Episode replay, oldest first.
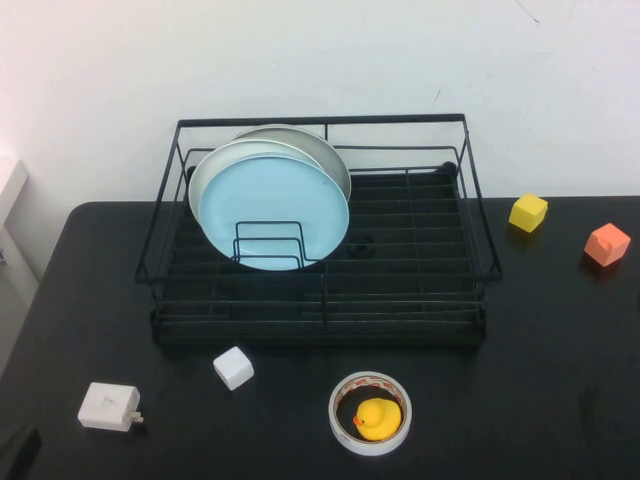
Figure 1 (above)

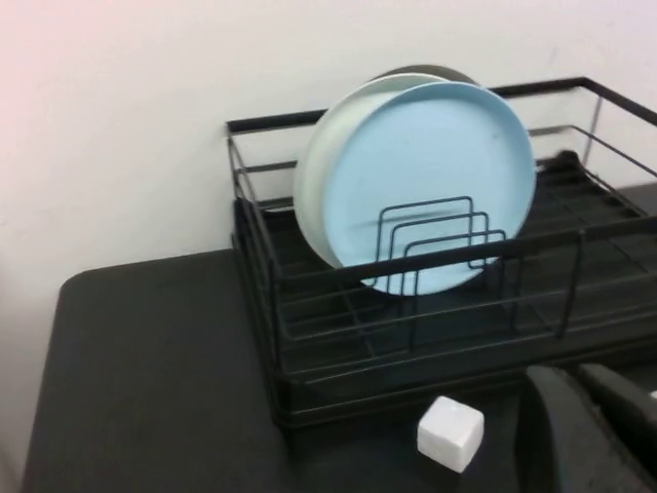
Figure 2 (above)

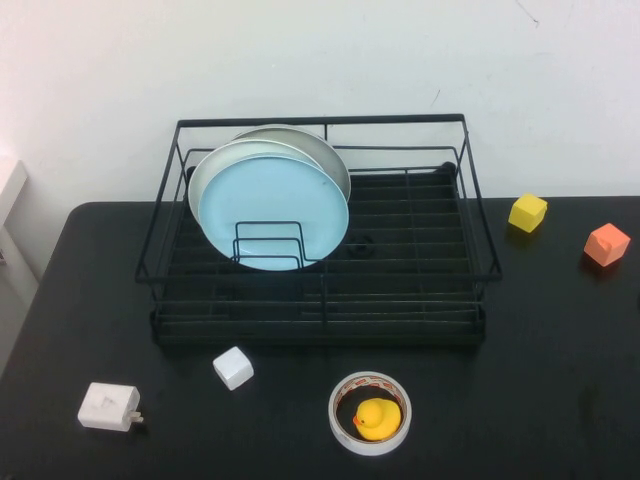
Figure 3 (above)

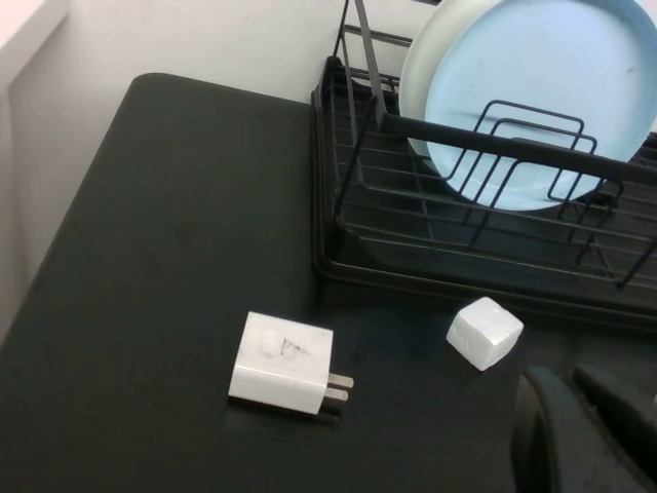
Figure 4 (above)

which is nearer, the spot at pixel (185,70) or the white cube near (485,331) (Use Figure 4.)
white cube near (485,331)
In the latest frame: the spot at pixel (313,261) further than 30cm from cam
yes
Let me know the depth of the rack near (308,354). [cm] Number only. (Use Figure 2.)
53.0
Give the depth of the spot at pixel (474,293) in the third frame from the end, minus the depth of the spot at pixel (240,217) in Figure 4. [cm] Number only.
8.9
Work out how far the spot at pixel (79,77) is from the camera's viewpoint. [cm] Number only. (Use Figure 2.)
61.1
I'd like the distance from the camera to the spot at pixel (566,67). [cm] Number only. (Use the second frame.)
69.9
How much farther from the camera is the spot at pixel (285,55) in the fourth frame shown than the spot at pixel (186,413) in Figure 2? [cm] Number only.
21.6
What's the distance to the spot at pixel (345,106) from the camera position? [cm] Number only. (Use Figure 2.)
54.0
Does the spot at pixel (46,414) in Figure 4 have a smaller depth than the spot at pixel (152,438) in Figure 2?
yes
